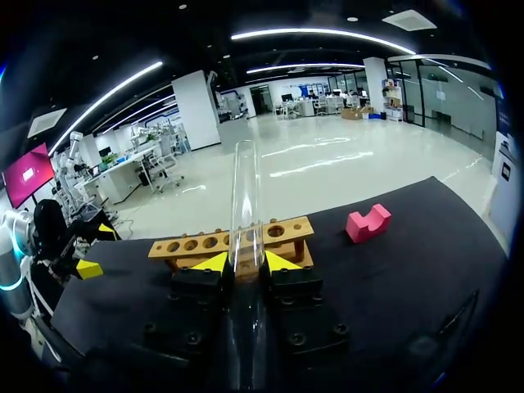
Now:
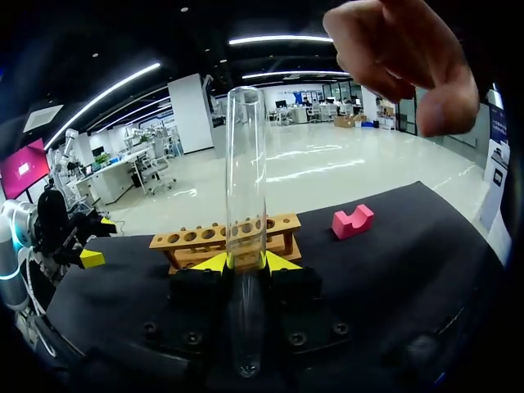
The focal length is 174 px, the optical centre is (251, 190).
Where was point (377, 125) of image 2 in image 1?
[384, 117]
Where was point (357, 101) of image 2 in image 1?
[363, 92]
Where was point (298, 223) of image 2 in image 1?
[310, 230]
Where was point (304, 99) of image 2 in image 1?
[310, 92]
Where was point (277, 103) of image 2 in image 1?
[283, 97]
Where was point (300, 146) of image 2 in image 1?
[308, 140]
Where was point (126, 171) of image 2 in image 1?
[133, 170]
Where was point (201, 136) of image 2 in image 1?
[208, 132]
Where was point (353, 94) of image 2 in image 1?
[359, 86]
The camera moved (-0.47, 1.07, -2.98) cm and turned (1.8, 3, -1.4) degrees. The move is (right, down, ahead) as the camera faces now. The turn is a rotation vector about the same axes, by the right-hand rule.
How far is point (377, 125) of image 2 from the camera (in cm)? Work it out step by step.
In image 1: (384, 117)
Lens distortion: too large to triangulate
Depth ≈ 441.9 cm
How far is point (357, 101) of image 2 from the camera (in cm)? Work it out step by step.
In image 1: (363, 92)
Lens distortion: too large to triangulate
Depth ≈ 491.9 cm
